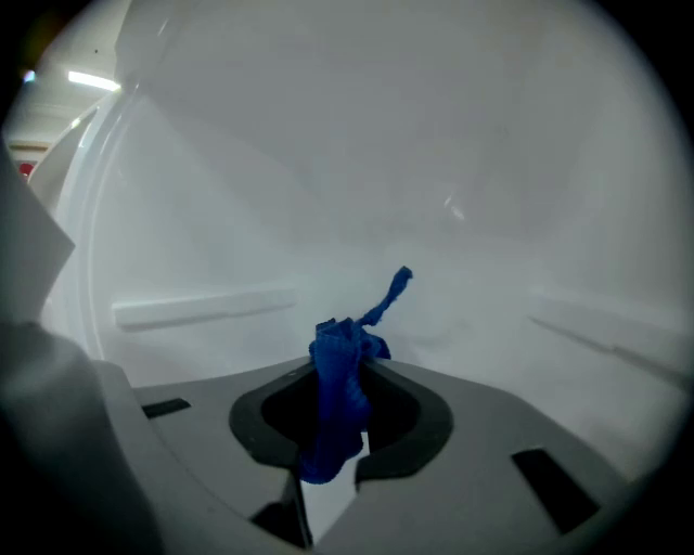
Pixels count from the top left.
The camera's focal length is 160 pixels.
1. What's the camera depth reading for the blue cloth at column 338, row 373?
Around 68 millimetres
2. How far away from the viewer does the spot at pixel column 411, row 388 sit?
Around 49 millimetres
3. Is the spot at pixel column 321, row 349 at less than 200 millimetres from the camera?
Yep
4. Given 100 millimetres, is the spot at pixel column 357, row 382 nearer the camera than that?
Yep
